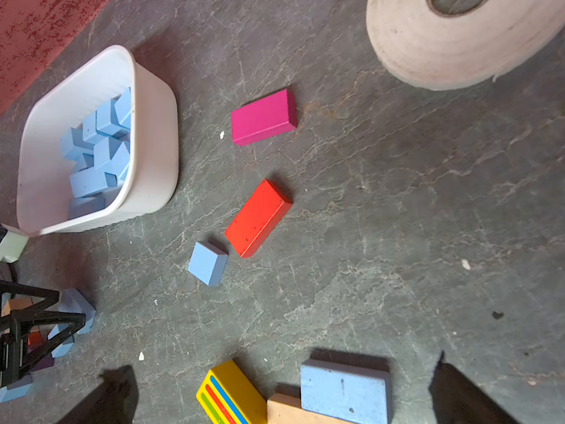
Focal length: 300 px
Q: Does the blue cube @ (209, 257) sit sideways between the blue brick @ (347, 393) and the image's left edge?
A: Yes
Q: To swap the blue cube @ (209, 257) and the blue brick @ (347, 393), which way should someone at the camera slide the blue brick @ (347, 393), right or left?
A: Left
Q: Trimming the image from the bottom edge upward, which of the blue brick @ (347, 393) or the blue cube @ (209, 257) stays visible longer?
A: The blue cube
